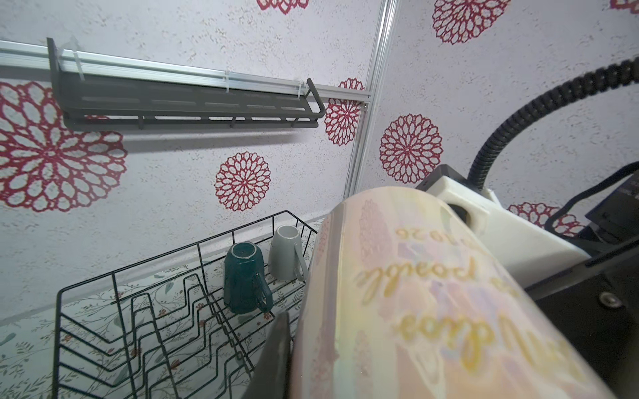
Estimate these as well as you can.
> How far from the camera would you say the point at (251, 74) is?
18.8 inches
> Tell me the depth offset from the point at (165, 378) to the point at (109, 258).
5.0 inches
> Along the viewing direction, how far away is the point at (511, 227)?
4.4 inches
> So how far away from us is the point at (289, 155) in this picture?
26.6 inches
